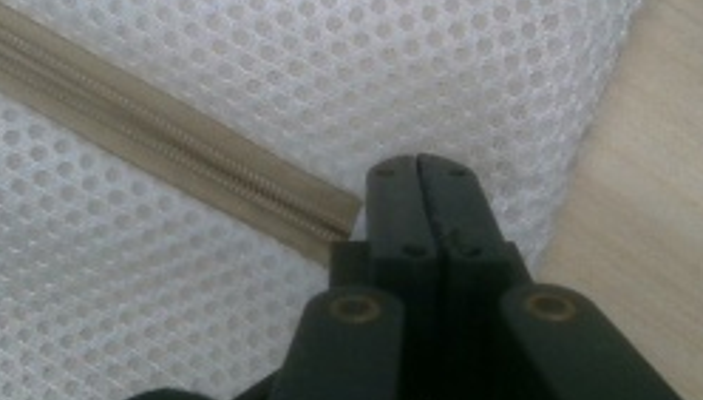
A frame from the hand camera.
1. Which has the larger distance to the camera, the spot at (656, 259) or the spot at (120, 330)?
the spot at (656, 259)
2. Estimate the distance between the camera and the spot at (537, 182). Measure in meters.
0.096 meters
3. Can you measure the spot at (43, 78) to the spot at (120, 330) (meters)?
0.043 meters
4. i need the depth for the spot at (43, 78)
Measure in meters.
0.100 meters
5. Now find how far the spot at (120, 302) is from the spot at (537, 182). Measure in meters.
0.070 meters
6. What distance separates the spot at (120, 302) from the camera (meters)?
0.103 meters
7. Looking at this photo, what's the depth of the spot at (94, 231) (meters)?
0.100 meters
